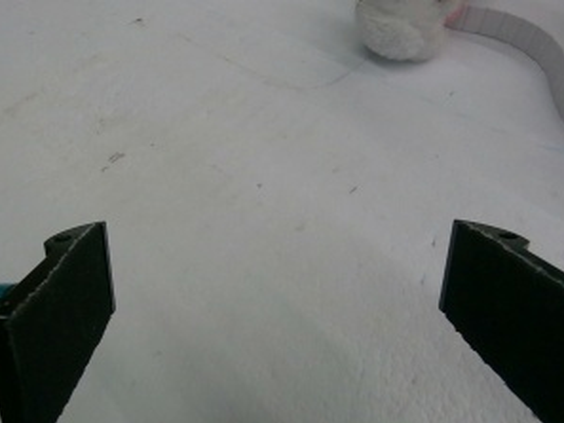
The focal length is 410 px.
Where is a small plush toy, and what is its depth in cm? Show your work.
Position in the image: (403, 31)
Edge pixels: (359, 30), (445, 30)
Size in the image = 445 - 359 = 86 px
Real size ≈ 4.5 cm
Distance = focal length · real size / size in the image = 410 · 4.5 / 86 = 21.5 cm
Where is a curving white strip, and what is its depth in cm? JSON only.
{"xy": [488, 23], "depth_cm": 24.3}
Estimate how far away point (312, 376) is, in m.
0.147
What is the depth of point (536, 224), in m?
0.171
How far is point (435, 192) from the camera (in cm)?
18.6
